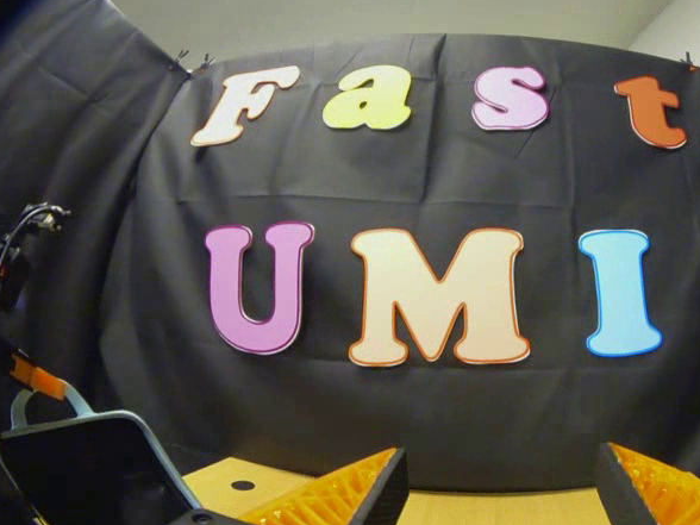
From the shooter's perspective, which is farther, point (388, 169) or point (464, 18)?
point (464, 18)

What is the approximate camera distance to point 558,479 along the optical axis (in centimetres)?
59.0

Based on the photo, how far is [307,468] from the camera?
757mm

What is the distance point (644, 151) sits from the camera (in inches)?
27.10

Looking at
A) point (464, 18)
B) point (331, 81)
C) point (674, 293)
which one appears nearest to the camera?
point (674, 293)

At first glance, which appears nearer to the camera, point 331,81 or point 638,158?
point 638,158

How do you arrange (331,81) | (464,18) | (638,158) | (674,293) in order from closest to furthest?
(674,293) < (638,158) < (331,81) < (464,18)

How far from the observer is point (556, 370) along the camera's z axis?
2.096 ft

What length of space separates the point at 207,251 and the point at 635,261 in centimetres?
99.0

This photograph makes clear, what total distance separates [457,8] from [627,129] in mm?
1801

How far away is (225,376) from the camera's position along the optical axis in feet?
2.726

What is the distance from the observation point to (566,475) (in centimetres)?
58.7

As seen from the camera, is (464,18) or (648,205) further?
(464,18)

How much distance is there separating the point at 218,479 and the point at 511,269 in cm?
86.2

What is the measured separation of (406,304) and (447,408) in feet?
0.828

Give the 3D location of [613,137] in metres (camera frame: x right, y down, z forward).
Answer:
(0.608, -0.371, 0.721)

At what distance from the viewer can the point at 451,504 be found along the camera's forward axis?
61.7cm

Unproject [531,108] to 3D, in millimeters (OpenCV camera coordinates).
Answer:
(414, -449, 803)

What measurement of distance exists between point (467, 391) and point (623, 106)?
904 mm

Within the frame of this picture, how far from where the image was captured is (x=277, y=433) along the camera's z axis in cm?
78.4

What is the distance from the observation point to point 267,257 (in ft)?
2.787

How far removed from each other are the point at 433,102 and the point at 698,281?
0.810m

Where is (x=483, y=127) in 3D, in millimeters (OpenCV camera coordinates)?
(294, -371, 822)
